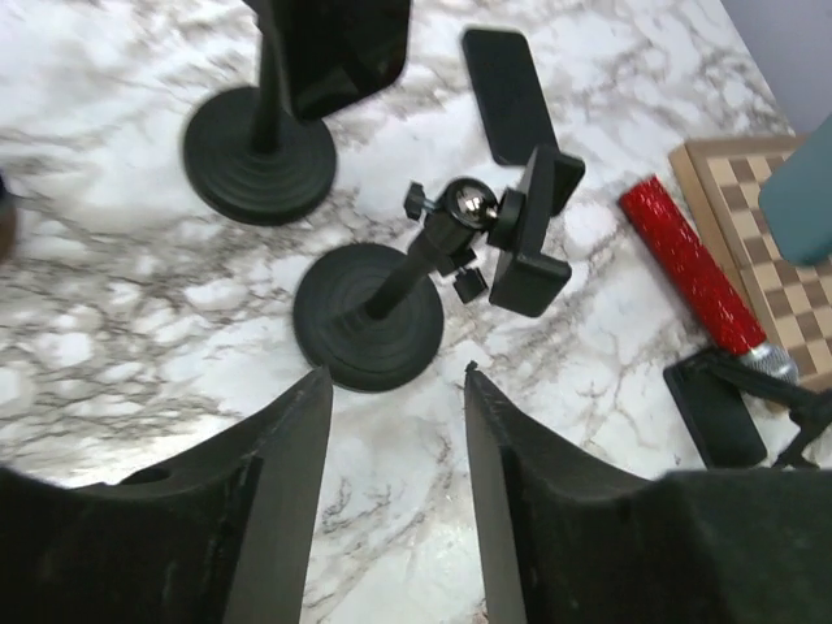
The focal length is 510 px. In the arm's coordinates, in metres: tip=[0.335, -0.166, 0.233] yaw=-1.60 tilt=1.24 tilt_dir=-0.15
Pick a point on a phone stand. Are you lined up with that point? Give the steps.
Phone stand: at (368, 315)
Where the gripper would land if lowered straight down: (302, 447)
Offset right in the picture ≈ 0.035 m
Offset up in the picture ≈ 0.090 m
Picture right, in the arm's axes = (cos(yaw), sin(yaw)) = (cos(-1.60), sin(-1.60)) = (-0.029, -1.000)
Picture up, in the arm's axes = (-sin(yaw), cos(yaw)) = (1.000, -0.029)
Move = offset right · picture right + offset up · picture up = 0.035 · (-0.029, -1.000) + 0.090 · (1.000, -0.029) = (0.089, -0.038) m
New position = tip + move = (0.335, -0.166) + (0.089, -0.038) = (0.424, -0.204) m
Distance to move = √(0.089² + (-0.038)²) = 0.097 m
Lined up (within 0.02 m)? 0.097 ≥ 0.02, so no
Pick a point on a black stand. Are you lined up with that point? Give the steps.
Black stand: at (261, 168)
Where the gripper would land if lowered straight down: (302, 447)
Offset right in the picture ≈ -0.048 m
Offset up in the picture ≈ 0.192 m
Picture right, in the arm's axes = (cos(yaw), sin(yaw)) = (cos(-1.60), sin(-1.60)) = (-0.029, -1.000)
Picture up, in the arm's axes = (-sin(yaw), cos(yaw)) = (1.000, -0.029)
Move = offset right · picture right + offset up · picture up = -0.048 · (-0.029, -1.000) + 0.192 · (1.000, -0.029) = (0.193, 0.042) m
New position = tip + move = (0.335, -0.166) + (0.193, 0.042) = (0.528, -0.124) m
Distance to move = √(0.193² + 0.042²) = 0.198 m
Lined up (within 0.02 m)? 0.198 ≥ 0.02, so no
